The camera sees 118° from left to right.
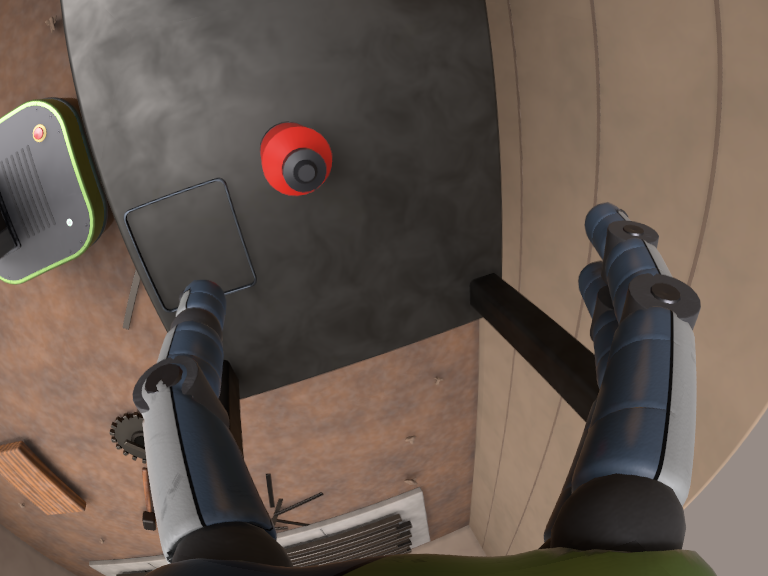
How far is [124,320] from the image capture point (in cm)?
117.4

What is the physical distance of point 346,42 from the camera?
13.61 inches

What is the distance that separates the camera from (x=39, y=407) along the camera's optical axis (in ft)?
3.84

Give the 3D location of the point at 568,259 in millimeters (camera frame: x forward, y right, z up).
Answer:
(1024, 553, 85)

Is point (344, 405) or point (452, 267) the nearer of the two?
point (452, 267)

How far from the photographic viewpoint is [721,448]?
0.57 metres

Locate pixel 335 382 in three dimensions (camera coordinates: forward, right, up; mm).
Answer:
(1658, -221, -431)

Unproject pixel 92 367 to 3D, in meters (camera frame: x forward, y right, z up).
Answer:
(1.207, -1.222, -0.333)

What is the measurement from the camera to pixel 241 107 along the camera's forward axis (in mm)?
345

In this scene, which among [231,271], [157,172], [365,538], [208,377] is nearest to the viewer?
[208,377]

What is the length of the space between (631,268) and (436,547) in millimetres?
3885

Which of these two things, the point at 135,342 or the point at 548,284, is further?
the point at 135,342

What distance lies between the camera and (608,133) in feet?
2.37

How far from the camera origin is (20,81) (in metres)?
0.66

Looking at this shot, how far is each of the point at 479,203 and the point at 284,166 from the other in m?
0.32

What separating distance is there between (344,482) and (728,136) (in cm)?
236.5

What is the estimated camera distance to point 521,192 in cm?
114.5

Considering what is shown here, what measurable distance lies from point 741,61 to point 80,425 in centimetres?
251.4

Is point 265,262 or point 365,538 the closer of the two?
point 265,262

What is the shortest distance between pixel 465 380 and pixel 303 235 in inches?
67.50

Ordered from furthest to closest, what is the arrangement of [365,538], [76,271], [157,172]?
[365,538]
[76,271]
[157,172]

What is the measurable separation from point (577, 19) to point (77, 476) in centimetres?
288.1

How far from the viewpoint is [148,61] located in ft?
0.93
